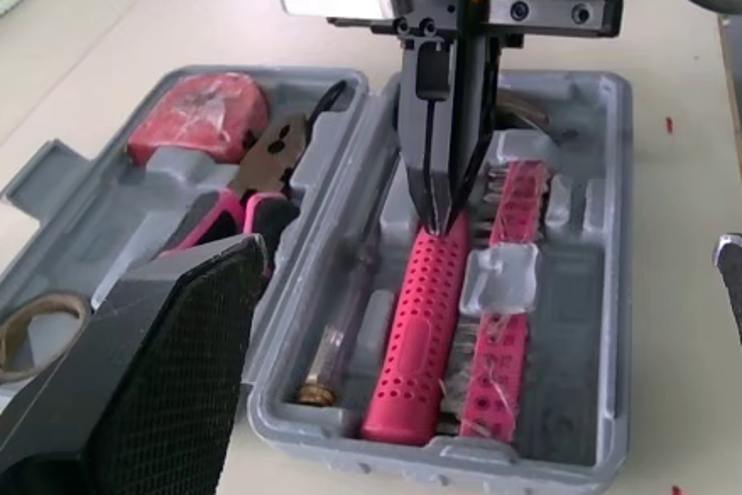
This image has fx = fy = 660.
From the camera, how far is the pink perforated handle in centimetres? -> 22.3 cm
What width must the gripper clear to close on the pink perforated handle in centimetres? -> 2.2 cm
Between the red tape measure and the brownish tape roll, which is at greater depth? -> The red tape measure
What depth would a depth sensor at the camera report for the open grey tool case in centimetres? -> 22.5 cm
